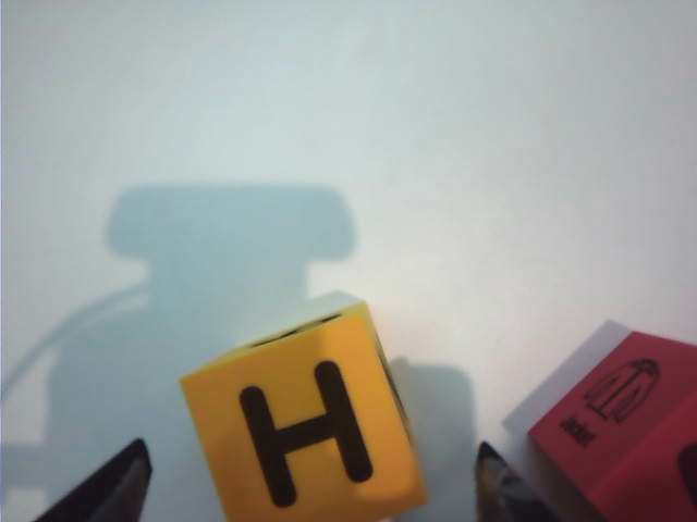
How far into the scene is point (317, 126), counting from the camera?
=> 17.6 cm or so.
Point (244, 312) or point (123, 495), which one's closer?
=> Point (123, 495), I think.
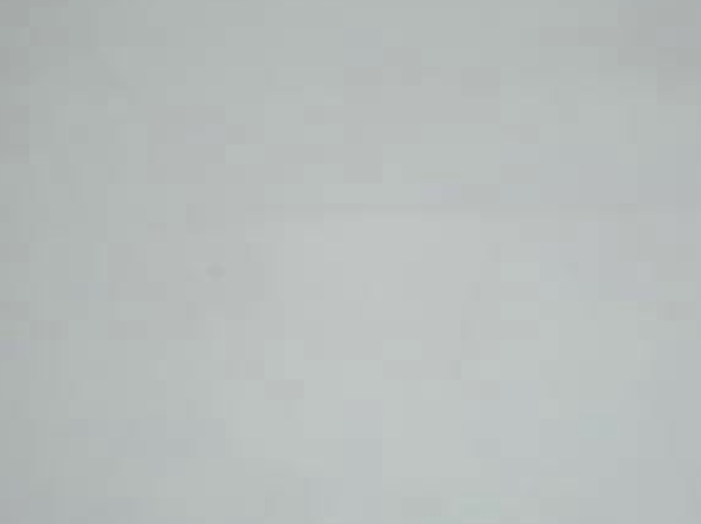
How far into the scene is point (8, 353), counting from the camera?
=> 28.8 cm or so.
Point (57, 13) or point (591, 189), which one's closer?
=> Point (591, 189), I think.
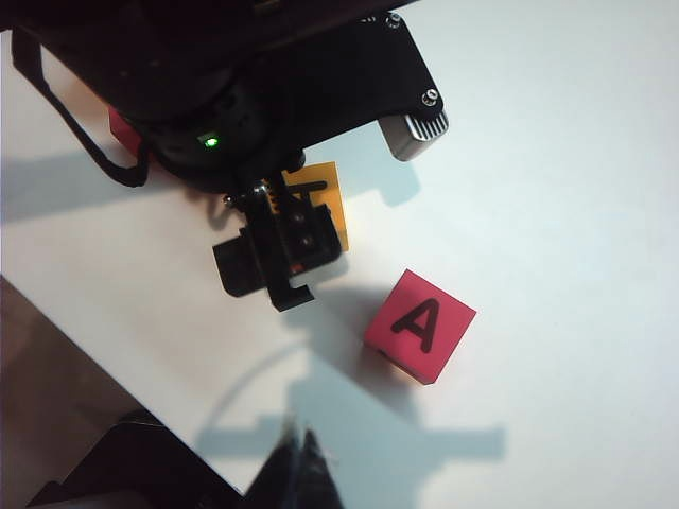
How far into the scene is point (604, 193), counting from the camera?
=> 36.4 cm or so.
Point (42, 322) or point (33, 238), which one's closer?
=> Point (33, 238), I think.
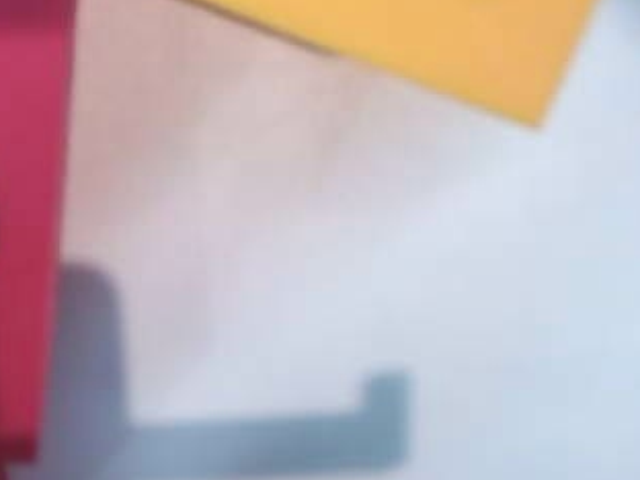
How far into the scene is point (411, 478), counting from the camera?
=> 16.6 cm or so.
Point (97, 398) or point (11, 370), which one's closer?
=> Point (11, 370), I think.
